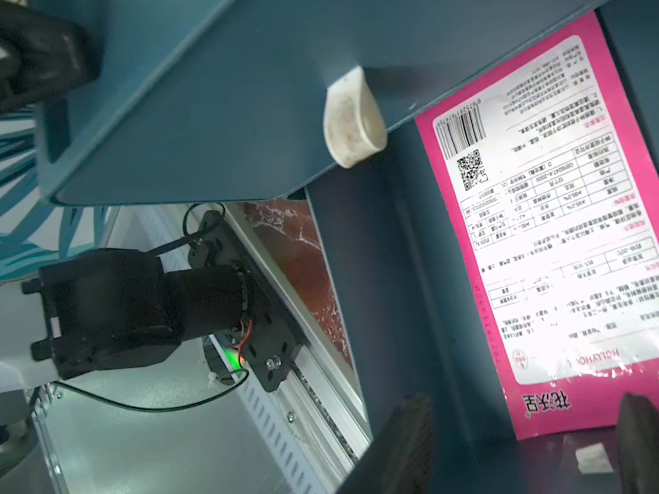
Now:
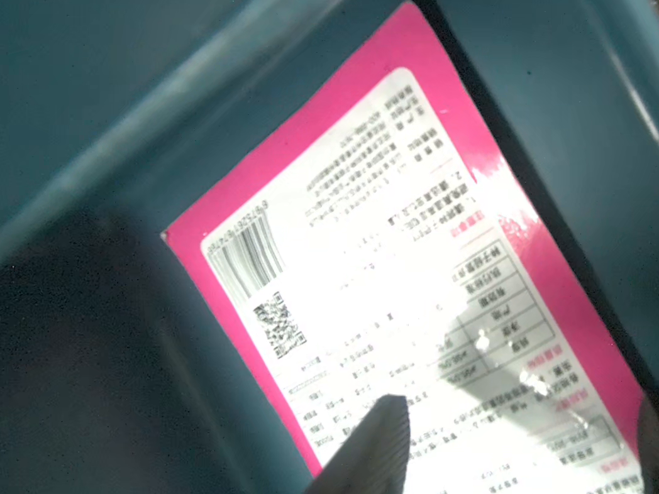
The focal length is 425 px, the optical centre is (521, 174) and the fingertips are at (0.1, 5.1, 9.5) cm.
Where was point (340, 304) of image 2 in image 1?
[513, 159]
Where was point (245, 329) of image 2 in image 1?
[448, 171]
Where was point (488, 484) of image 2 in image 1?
[577, 273]
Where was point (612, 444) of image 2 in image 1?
[654, 253]
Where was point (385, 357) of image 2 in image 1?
[533, 191]
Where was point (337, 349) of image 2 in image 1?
[505, 185]
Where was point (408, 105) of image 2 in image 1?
[575, 54]
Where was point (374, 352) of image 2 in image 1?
[527, 188]
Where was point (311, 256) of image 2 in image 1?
[502, 131]
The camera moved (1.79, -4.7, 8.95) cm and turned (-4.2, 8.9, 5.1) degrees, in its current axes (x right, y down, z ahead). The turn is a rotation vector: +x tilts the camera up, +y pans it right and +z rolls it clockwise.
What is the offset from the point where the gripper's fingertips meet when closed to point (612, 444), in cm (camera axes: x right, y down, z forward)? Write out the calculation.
In image 1: (654, 253)
Lens distortion: small
Corrected for the turn = (654, 253) rotated by (4.2, -8.9, -5.1) degrees = (588, 210)
Parallax in y = 210 - 444 = -234 px
Pixels from centre = 210 - 174 = 36 px
Depth = (focal length · move down - pixels from centre · move ahead) / parallax = (425 · (-4.7) - 36 · 8.95) / (-234) = (-1997.5 - 322.2) / (-234) = -2319.7 / (-234) = 9.9 cm
Right of the camera ≈ 2.1 cm
Down from the camera ≈ 5.9 cm
Offset = (right, down, depth) - fingertips = (2.1, 5.9, 9.9) - (0.1, 5.1, 9.5) = (2.0, 0.8, 0.4) cm
Between the fingers? maybe
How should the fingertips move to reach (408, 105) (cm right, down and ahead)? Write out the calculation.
In image 1: (575, 54)
Lens distortion: small
Corrected for the turn = (575, 54) rotated by (4.2, -8.9, -5.1) degrees = (497, 19)
Parallax in x = 497 - 408 = 89 px
Pixels from centre = 497 - 521 = -24 px
Depth = (focal length · move right - pixels from centre · move ahead) / parallax = (425 · 1.79 - (-24) · 8.95) / 89 = (760.75 - (-214.8)) / 89 = 975.55 / 89 = 11.0 cm
Right of the camera = (x - centre x) · depth / focal length = (408 - 521) · 11.0 / 425 = -2.9 cm
Down from the camera = (y - centre y) · depth / focal length = (105 - 174) · 11.0 / 425 = -1.8 cm
Offset = (right, down, depth) - fingertips = (-2.9, -1.8, 11.0) - (0.1, 5.1, 9.5) = (-3.0, -6.9, 1.5) cm
Between the fingers? no
